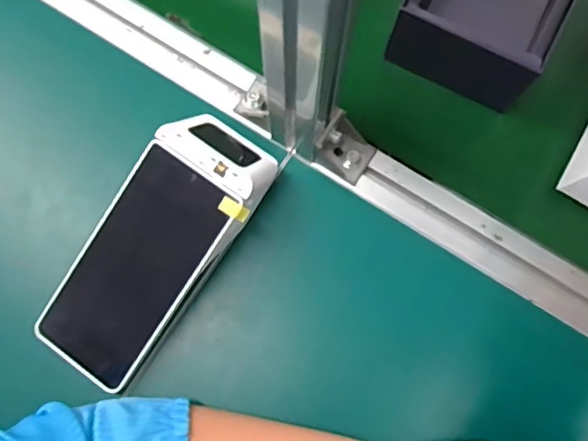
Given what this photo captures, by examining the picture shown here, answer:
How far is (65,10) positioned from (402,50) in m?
0.290

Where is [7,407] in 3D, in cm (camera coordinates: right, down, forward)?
(-21.5, 14.0, 42.0)

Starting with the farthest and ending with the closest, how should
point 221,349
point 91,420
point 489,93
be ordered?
1. point 489,93
2. point 221,349
3. point 91,420

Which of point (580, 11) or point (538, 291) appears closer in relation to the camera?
point (538, 291)

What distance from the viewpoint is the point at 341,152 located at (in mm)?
459

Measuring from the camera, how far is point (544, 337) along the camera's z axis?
43.3cm

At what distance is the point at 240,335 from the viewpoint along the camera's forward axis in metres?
0.427

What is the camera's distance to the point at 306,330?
0.435 m

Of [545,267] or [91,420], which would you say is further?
[545,267]

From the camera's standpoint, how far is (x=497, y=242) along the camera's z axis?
43.9cm

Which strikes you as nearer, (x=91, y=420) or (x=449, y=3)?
(x=91, y=420)

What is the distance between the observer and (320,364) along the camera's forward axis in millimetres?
436

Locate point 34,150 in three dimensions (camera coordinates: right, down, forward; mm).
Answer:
(-210, -57, 454)

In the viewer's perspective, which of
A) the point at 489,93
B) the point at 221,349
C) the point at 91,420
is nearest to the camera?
the point at 91,420

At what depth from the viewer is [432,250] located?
440 millimetres

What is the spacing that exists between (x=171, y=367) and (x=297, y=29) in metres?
0.267

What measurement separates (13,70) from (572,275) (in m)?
0.470

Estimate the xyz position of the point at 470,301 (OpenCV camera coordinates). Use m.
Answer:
(0.136, 0.062, 0.437)

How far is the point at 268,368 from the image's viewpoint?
43.0 cm

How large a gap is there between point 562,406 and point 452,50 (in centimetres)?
29.0

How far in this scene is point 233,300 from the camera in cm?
42.9

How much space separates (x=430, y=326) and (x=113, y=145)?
28.7cm

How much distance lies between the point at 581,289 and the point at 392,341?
14.8 centimetres
